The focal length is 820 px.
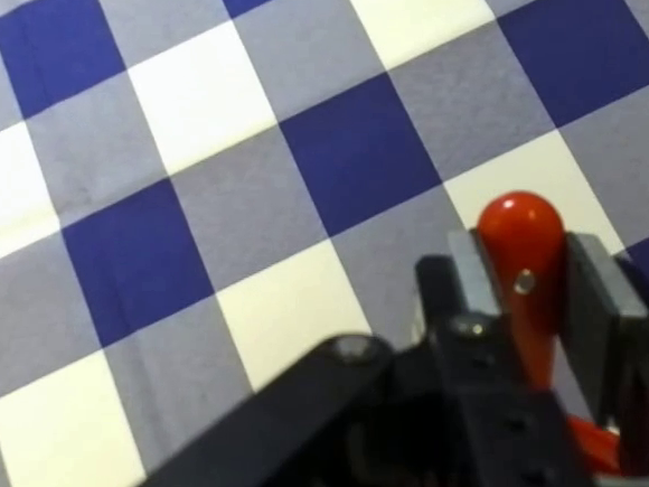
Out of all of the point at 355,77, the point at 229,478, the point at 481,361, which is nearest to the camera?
the point at 229,478

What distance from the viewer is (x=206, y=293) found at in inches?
10.63

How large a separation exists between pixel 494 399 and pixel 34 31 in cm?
25.4

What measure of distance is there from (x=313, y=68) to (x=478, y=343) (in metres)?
0.17

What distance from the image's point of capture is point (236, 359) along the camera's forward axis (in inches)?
10.39

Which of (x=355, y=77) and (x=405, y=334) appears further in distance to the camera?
(x=355, y=77)

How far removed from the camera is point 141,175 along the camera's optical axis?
0.28 m

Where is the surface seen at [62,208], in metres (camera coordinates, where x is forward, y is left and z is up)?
(0.285, 0.089, 0.012)

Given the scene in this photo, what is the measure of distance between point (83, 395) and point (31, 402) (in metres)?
0.02

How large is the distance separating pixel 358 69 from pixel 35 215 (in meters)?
0.12

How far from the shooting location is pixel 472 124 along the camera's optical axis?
0.27 metres

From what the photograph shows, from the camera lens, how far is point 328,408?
0.357 feet

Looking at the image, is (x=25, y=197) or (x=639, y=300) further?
(x=25, y=197)

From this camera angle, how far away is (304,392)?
4.44 inches

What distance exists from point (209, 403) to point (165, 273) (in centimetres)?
4.5

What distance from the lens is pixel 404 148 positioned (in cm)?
26.9

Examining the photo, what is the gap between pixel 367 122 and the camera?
27.3 centimetres

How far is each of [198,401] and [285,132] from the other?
9.2 centimetres

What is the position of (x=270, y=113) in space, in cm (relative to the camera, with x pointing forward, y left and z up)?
(28.0, 1.8, 4.5)

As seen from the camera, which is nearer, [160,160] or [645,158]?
[645,158]

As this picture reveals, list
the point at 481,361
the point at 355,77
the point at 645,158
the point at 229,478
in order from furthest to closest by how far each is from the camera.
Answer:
the point at 355,77 → the point at 645,158 → the point at 481,361 → the point at 229,478

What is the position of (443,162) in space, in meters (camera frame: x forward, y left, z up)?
(0.266, -0.039, 0.026)

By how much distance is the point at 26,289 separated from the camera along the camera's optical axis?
0.922ft
